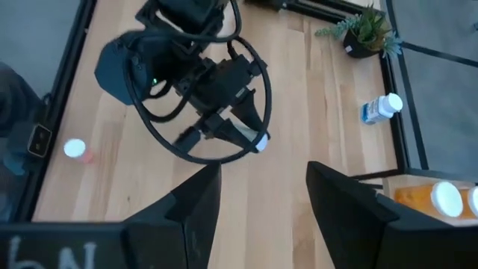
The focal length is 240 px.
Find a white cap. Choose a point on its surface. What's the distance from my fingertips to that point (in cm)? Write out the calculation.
Where the fingertips would meet: pixel (263, 174), depth ~ 10.9 cm
White cap: pixel (445, 195), depth ~ 31.7 cm
Forward = object depth - fingertip depth = 31.7 - 10.9 = 20.8 cm
Right of the fingertips ~ 26.3 cm
Down from the fingertips ~ 6.4 cm
Straight-line distance = sqrt(forward**2 + right**2 + down**2) = sqrt(20.8**2 + 26.3**2 + 6.4**2) = 34.1 cm
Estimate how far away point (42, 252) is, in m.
0.04
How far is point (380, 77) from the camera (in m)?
0.66
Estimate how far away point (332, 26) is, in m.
0.66
